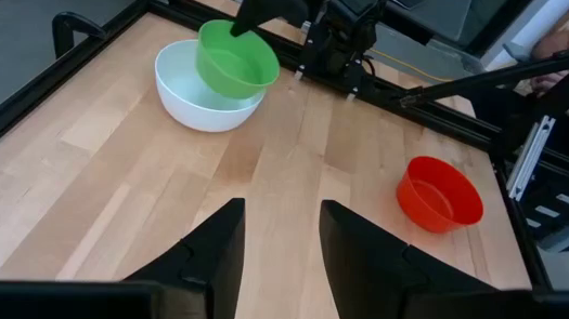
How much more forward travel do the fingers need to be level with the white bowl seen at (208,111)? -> 34.5 cm.
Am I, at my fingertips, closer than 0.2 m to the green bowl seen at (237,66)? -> No.
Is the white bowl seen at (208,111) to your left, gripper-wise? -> Yes.
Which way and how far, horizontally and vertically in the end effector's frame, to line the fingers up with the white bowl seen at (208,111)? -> 6.3 cm left; 4.9 cm down.
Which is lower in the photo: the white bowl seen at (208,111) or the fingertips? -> The fingertips.
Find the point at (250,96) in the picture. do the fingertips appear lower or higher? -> Lower.
